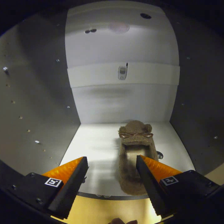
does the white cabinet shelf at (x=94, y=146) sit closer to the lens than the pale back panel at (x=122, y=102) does Yes.
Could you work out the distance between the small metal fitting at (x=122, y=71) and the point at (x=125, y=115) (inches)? Approximately 6.9 inches.
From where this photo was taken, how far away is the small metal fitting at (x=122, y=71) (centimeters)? Approximately 27.7 centimeters.
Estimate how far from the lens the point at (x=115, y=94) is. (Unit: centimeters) Approximately 32.0 centimeters.
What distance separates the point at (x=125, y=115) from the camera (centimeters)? Approximately 36.2 centimeters.
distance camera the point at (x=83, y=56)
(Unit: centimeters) Approximately 25.5 centimeters.
